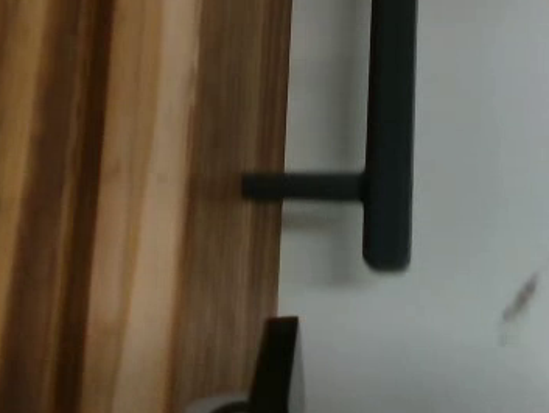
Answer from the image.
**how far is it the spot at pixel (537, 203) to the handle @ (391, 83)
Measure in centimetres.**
7.8 centimetres

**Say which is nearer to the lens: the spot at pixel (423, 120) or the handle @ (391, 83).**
The handle @ (391, 83)

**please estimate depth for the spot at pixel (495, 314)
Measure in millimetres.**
328 millimetres

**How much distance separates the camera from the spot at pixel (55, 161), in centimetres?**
23.6 centimetres

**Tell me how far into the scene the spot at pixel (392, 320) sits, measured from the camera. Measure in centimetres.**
33.7 centimetres

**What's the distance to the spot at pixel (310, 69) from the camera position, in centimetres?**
36.9 centimetres

